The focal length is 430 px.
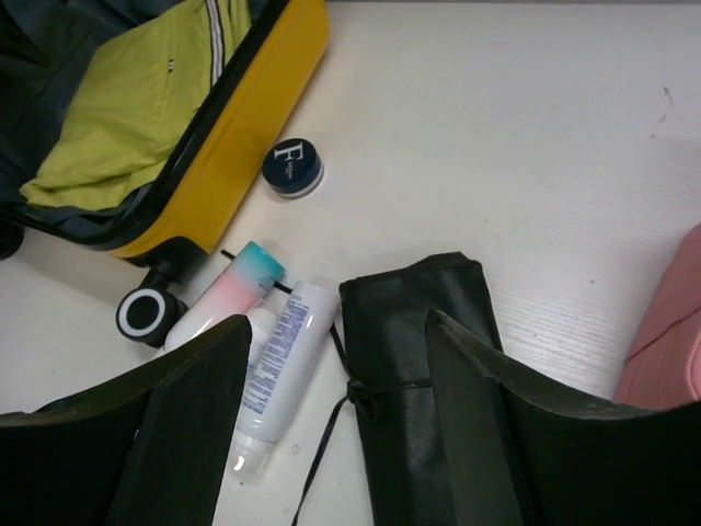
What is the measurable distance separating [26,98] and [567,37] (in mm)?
683

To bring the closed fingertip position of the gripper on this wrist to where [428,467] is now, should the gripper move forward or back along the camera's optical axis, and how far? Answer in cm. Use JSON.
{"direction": "forward", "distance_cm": 14.9}

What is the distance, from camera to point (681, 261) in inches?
11.62

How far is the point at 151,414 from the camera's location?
78mm

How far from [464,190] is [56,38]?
1.993 ft

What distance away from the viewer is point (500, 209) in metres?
0.396

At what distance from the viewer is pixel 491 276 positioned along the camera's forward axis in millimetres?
372

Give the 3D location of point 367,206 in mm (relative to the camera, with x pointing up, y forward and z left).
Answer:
(60, 438, -15)

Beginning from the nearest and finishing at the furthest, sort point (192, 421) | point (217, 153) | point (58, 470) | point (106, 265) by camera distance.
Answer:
point (58, 470)
point (192, 421)
point (217, 153)
point (106, 265)

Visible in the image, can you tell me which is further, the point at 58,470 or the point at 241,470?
the point at 241,470

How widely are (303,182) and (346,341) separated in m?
0.179

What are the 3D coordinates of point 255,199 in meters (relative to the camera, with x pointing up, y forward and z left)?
(0.074, 0.484, 0.108)

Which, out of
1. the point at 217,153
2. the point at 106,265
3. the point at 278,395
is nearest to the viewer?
the point at 278,395

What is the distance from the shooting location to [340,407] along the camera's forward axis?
355mm

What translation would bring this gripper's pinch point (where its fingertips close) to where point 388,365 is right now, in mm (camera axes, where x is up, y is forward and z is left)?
(-58, 188, -33)

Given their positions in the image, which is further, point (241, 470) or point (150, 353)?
point (150, 353)

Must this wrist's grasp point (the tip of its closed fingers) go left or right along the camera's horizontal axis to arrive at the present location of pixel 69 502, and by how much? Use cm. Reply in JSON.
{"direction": "left", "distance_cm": 3.4}

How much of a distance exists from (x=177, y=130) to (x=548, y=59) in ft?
1.336

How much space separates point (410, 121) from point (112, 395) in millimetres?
443

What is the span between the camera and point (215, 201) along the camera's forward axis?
430 mm

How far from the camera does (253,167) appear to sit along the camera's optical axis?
18.52 inches

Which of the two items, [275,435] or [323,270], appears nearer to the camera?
[275,435]

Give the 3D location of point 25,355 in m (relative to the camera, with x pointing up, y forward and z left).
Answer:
(-0.102, 0.487, 0.372)

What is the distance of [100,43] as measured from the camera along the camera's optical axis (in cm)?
63.9

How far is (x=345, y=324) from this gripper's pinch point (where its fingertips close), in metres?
0.223

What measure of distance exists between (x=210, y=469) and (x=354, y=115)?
44.9 cm

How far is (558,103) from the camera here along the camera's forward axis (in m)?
0.425
